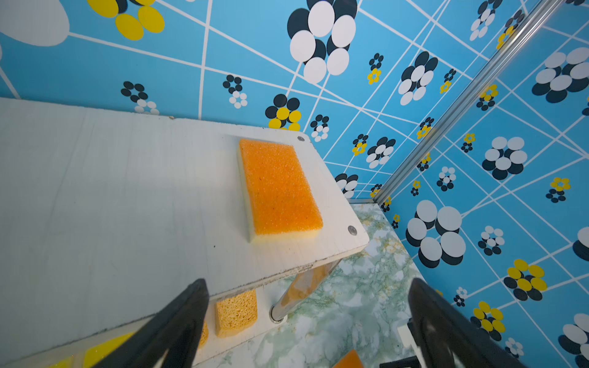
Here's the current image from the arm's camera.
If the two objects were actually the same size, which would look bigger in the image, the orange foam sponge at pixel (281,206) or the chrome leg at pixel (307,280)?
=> the orange foam sponge
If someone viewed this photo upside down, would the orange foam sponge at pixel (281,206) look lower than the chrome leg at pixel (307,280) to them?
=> yes
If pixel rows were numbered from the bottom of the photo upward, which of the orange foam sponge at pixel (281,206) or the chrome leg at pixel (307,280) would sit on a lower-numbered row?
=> the chrome leg
